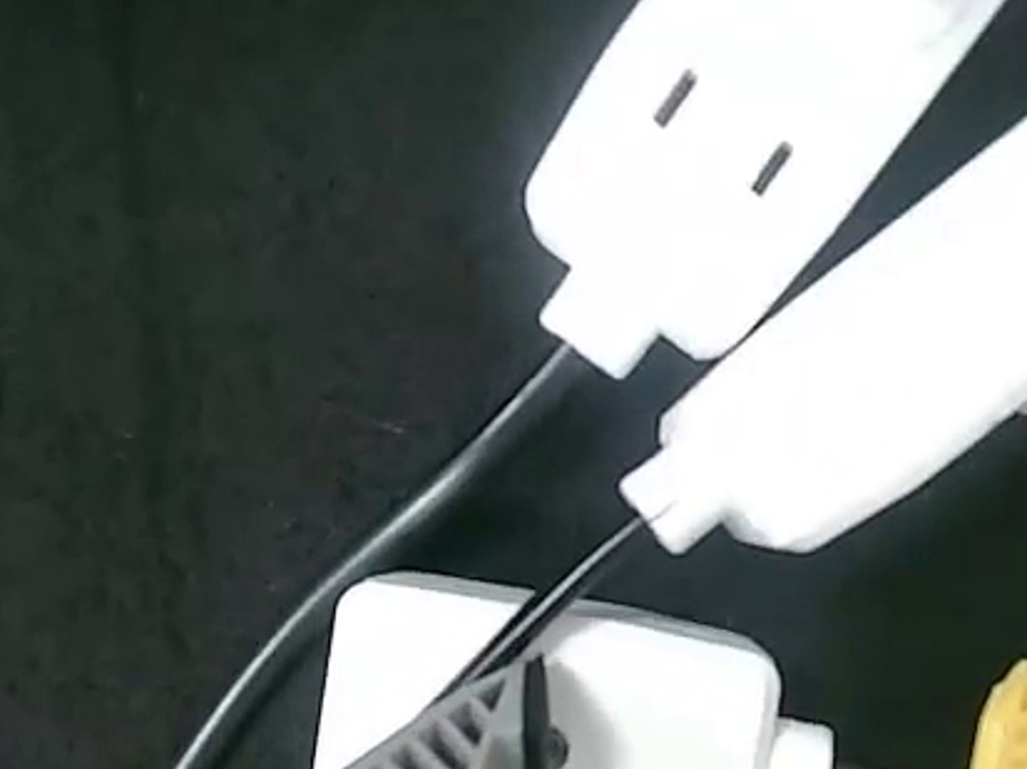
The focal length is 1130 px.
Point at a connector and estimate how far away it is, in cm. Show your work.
Pixel: (772, 65)
Edges: (623, 26), (856, 196)
Span in pixels = √((856 − 623)² + (196 − 26)²) = 288 px
True span ≈ 2.5 cm
Depth = focal length × true span / span in pixels = 1130 × 2.5 / 288 = 9.8 cm
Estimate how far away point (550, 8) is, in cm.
11.4
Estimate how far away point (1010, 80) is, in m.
0.114
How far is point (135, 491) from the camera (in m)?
0.123
